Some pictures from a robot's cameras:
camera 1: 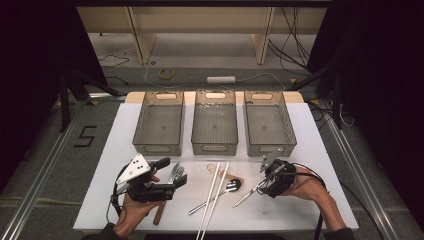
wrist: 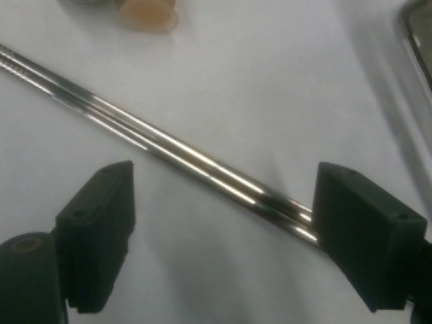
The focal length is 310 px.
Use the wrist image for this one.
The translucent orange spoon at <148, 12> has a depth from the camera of 10.9 centimeters.
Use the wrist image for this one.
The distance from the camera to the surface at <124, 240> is 8.3 centimeters.
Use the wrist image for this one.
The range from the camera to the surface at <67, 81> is 11.3 centimeters.
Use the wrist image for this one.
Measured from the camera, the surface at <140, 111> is 11.7 centimeters away.
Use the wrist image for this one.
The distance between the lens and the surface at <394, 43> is 13.6 centimeters.
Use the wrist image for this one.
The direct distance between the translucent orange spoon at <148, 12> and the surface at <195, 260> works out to 9.3 centimeters.
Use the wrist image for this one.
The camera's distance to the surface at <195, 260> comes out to 11.6 centimeters.
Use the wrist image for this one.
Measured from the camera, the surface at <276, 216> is 12.2 centimeters away.
